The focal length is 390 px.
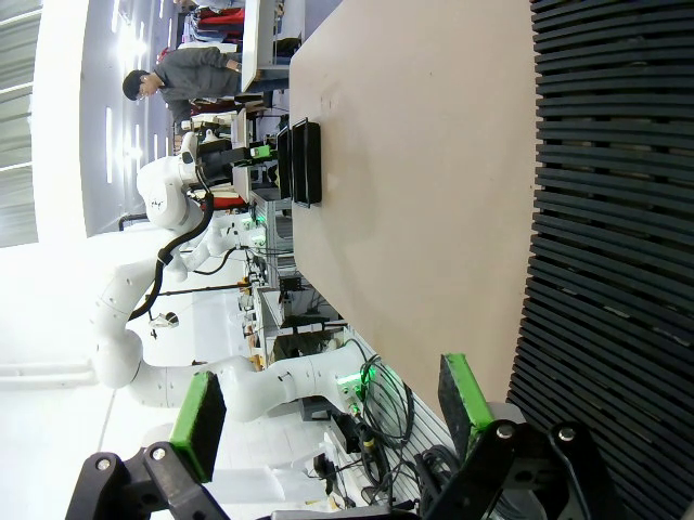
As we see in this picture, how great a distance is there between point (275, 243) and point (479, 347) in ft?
7.537

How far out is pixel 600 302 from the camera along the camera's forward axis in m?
0.204

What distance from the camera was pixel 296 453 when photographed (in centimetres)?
340.2

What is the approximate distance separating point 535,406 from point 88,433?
4.112 metres

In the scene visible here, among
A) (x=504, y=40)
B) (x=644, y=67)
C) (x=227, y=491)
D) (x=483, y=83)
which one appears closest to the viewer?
(x=644, y=67)

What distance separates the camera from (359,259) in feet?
2.086

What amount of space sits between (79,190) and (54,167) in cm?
38.4

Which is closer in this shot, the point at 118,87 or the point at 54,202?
the point at 54,202

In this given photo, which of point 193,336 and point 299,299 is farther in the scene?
point 299,299

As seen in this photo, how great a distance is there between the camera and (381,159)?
523 mm

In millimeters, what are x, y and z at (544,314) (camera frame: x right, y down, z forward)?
(136, 32, 250)

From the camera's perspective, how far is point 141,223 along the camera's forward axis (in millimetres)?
4070

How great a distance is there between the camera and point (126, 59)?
4.471 m

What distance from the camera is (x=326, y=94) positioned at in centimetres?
71.0

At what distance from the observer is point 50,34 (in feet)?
8.605

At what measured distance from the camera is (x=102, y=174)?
397.1cm

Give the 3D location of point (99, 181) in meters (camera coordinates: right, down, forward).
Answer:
(-2.924, -1.023, 3.881)

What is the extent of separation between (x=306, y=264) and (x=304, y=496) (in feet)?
2.205

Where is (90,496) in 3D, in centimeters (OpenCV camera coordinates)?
(-7.0, 6.1, 7.7)

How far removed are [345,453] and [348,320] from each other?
2.101 feet

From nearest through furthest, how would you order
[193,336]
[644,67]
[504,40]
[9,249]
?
[644,67] < [504,40] < [193,336] < [9,249]

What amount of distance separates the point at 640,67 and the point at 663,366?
0.165 m

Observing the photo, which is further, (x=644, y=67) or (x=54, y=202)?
(x=54, y=202)
